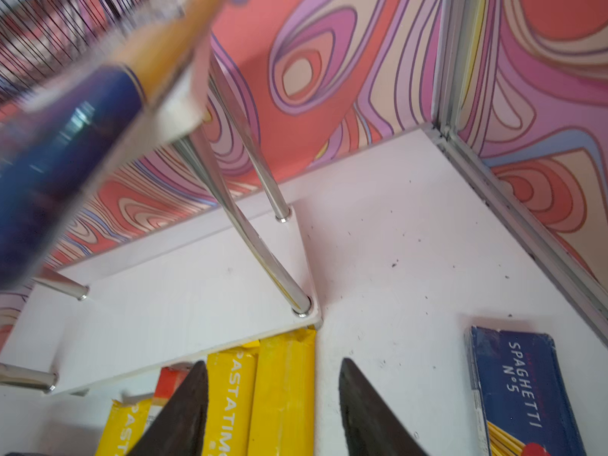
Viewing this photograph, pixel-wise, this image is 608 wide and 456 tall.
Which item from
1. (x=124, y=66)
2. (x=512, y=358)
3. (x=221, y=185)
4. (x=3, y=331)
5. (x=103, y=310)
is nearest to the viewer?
(x=124, y=66)

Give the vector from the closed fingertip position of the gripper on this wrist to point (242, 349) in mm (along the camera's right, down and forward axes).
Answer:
(-82, 124, 289)

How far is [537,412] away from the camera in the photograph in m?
0.268

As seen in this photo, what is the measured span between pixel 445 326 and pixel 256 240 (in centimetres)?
28.1

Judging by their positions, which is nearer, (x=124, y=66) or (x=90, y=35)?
(x=124, y=66)

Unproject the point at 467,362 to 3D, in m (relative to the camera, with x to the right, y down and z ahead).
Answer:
(0.184, 0.144, 0.323)

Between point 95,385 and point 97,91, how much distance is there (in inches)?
18.81

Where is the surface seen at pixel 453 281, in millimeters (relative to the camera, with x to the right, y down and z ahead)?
(201, 69, 385)

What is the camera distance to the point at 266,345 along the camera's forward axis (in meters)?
0.374

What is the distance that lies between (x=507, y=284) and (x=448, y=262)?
65 mm

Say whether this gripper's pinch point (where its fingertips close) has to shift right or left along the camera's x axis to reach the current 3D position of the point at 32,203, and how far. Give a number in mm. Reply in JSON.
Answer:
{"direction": "left", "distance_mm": 76}

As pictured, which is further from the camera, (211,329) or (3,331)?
(3,331)

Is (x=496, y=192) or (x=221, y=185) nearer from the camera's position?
(x=221, y=185)

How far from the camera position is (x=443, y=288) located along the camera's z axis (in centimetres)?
38.3

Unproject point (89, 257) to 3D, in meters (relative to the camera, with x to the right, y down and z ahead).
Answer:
(-0.632, 0.081, 0.671)

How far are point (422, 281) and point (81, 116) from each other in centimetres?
41.3

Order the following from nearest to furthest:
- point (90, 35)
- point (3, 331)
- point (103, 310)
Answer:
point (90, 35) < point (103, 310) < point (3, 331)

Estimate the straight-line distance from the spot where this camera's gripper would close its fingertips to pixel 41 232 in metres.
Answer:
0.092

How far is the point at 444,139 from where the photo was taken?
1.823ft

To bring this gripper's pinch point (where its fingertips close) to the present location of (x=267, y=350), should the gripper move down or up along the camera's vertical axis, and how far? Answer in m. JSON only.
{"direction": "down", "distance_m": 0.117}

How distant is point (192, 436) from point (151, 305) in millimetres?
425

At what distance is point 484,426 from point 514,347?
0.081 meters

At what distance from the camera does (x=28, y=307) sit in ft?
2.004

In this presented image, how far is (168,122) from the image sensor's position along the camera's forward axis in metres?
0.121

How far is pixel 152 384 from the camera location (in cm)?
40.8

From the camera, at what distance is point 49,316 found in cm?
56.7

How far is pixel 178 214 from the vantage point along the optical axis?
64.8 centimetres
